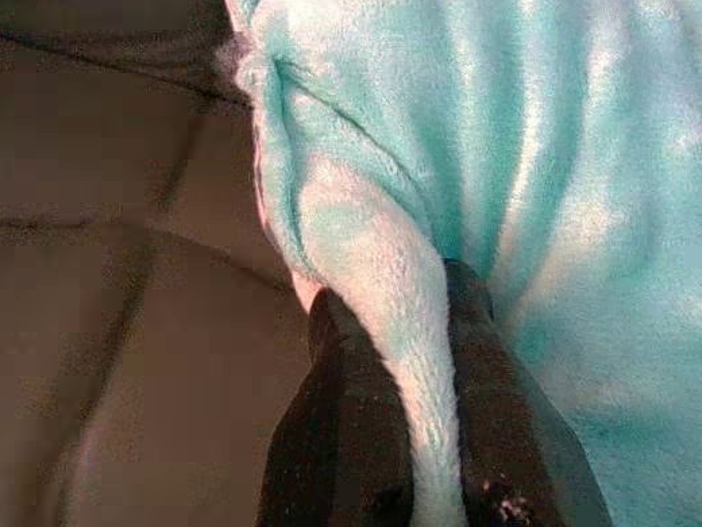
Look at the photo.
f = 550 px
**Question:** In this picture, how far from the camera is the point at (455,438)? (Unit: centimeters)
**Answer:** 6.2 centimeters

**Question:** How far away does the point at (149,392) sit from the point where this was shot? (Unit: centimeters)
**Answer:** 42.2 centimeters

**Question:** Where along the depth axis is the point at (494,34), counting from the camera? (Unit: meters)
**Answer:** 0.104 meters

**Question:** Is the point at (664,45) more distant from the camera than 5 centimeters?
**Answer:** yes

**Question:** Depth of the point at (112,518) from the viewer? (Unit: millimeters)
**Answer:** 390 millimeters

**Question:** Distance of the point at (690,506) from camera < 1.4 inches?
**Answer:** no

